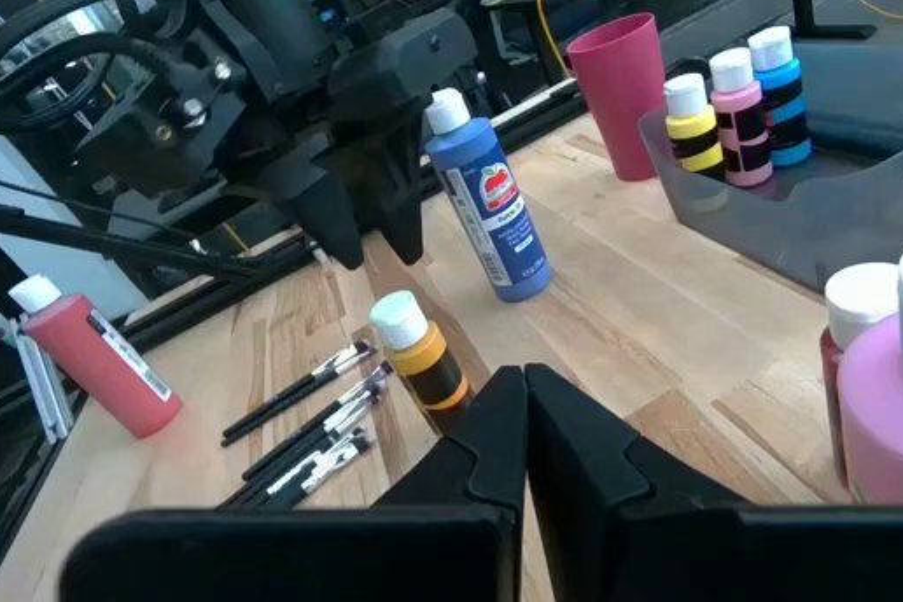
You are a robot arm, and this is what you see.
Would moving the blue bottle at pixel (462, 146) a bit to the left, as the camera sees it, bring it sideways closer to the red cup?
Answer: no
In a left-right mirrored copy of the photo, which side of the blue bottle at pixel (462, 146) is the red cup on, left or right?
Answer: left
